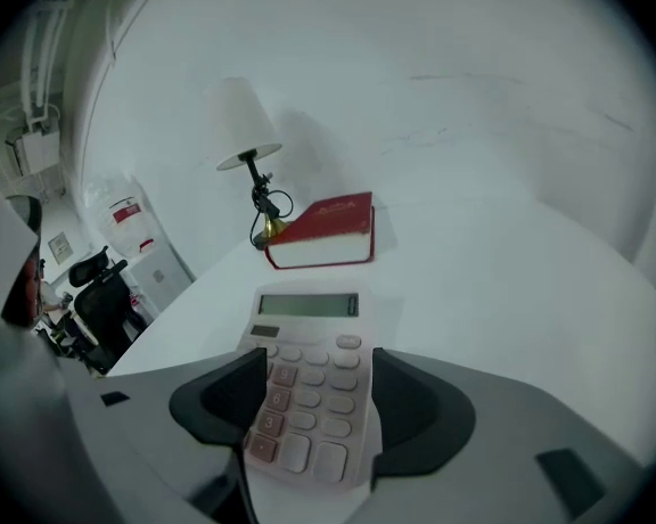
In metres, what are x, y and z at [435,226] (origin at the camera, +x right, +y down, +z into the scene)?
(0.207, -0.069, 0.298)

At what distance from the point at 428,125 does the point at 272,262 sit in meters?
0.456

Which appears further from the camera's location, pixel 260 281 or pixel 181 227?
pixel 181 227

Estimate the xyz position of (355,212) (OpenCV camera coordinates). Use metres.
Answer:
(0.053, -0.093, 0.316)

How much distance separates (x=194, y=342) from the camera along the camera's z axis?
199 mm

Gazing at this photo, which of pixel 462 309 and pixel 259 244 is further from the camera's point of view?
pixel 259 244

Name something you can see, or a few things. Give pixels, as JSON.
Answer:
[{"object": "worktop", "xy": [508, 291]}, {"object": "calculator", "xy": [304, 343]}]

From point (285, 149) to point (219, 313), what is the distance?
1.423 ft

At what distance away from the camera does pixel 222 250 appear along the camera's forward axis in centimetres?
68.7

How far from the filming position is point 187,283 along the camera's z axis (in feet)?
2.700

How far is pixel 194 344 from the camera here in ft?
0.639

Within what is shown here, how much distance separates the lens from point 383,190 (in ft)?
1.376

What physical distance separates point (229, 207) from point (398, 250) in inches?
22.99

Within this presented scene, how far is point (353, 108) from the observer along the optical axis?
324 mm

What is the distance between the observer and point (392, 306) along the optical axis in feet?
0.607

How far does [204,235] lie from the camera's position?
0.672 m

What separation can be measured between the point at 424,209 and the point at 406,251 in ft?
0.618

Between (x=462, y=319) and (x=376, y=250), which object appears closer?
(x=462, y=319)
